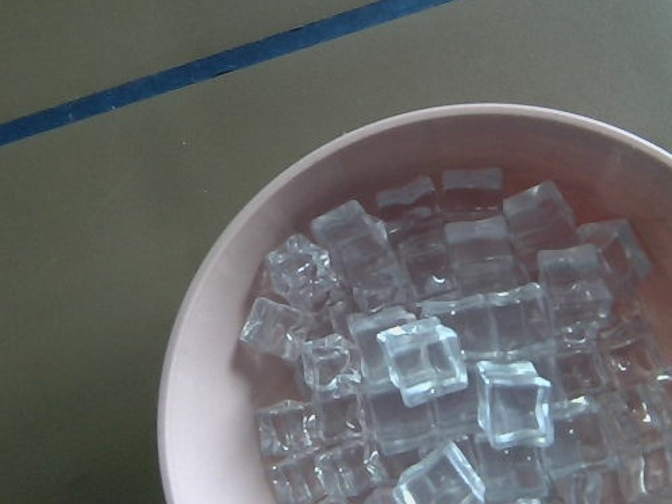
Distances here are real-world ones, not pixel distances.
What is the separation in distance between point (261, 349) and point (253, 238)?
51mm

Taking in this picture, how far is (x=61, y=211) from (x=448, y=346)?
0.204m

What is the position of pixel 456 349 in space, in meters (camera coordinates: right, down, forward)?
(0.040, 0.032, 0.207)

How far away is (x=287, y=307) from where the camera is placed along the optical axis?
0.777 ft

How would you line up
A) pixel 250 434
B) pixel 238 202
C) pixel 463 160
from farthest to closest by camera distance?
pixel 238 202 → pixel 250 434 → pixel 463 160

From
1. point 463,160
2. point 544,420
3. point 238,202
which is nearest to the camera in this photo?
point 544,420

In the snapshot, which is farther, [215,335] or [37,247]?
[37,247]

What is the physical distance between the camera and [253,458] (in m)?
0.248

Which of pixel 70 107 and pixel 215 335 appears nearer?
pixel 215 335

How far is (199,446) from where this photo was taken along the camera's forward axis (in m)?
0.217

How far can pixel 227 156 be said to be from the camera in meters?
0.294

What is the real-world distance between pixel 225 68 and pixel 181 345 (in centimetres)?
14.7

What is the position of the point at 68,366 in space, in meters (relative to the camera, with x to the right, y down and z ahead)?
(-0.130, 0.056, 0.311)

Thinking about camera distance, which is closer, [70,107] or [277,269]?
[277,269]

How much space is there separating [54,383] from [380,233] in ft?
0.612

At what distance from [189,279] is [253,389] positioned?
0.074m

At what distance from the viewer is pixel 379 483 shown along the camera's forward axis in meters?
0.241

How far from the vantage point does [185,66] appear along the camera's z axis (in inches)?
11.60

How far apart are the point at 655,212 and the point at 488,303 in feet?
0.209

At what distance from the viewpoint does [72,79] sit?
0.993 ft

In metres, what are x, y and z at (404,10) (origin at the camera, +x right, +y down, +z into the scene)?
(0.031, -0.110, 0.280)

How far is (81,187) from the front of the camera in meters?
0.305

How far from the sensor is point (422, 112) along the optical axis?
18.5 centimetres
